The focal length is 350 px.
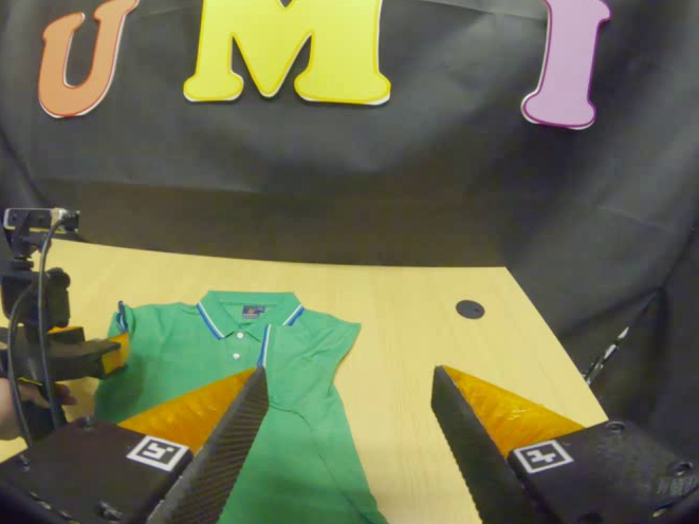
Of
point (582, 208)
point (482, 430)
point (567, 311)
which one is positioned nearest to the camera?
point (482, 430)

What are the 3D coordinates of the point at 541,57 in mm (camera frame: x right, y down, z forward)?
(314, -363, 379)

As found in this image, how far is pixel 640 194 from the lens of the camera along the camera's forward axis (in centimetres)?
49.0

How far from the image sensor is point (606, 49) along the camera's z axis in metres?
0.339

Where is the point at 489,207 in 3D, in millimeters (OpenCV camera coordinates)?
(257, -109, 576)

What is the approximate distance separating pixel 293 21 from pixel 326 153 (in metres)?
0.255

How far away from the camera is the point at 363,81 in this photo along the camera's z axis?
43.8 centimetres

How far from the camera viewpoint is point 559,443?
6.9 cm

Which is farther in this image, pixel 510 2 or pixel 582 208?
pixel 582 208

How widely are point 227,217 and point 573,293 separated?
2.463 feet

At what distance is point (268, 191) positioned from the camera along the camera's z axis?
0.552m

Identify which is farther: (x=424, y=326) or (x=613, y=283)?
(x=613, y=283)

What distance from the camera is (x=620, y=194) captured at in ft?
1.664

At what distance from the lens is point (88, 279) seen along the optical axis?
1.758 ft

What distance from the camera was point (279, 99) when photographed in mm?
461

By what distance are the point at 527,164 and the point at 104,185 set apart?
2.680ft

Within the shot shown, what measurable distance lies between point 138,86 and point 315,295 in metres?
0.547

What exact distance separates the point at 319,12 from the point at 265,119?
0.218 m

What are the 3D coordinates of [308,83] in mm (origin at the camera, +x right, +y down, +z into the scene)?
(-64, -304, 442)

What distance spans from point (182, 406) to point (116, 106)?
0.635 m

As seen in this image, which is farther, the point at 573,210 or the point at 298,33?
the point at 573,210

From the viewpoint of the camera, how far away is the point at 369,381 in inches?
17.26

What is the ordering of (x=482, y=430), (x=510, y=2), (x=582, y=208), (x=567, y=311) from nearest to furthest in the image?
(x=482, y=430), (x=510, y=2), (x=582, y=208), (x=567, y=311)
